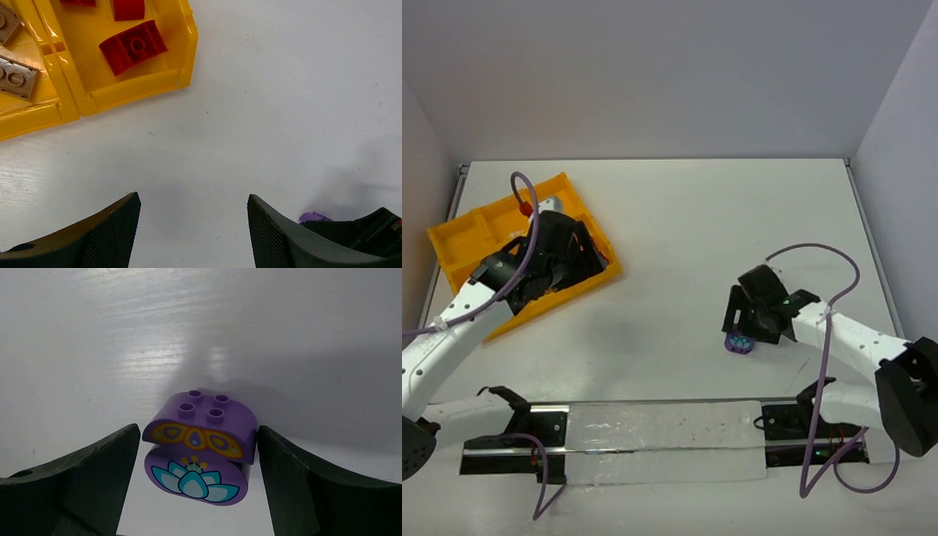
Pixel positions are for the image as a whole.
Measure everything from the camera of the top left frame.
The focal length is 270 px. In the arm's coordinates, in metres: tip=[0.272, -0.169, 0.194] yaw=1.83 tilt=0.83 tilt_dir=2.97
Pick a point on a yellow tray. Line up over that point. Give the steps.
Yellow tray: at (185, 48)
Where the gripper would land: (134, 159)
Offset right in the image ≈ 0.046 m
Offset up in the image ≈ 0.118 m
Image right, in the arm's axes = (cos(yaw), sin(yaw)) = (cos(1.83), sin(1.83)) = (-0.256, 0.967)
Image up, in the arm's axes = (-sin(yaw), cos(yaw)) = (-0.967, -0.256)
Move = offset right * image right + offset up * image up = 0.046 * (-0.256, 0.967) + 0.118 * (-0.967, -0.256) = (-0.126, 0.014) m
Target = tip + move = (0.272, -0.169) + (-0.126, 0.014) = (0.146, -0.155) m
Distance to move = sqrt((-0.126)^2 + 0.014^2) = 0.127 m
Already lined up (within 0.02 m)? 0.127 >= 0.02, so no
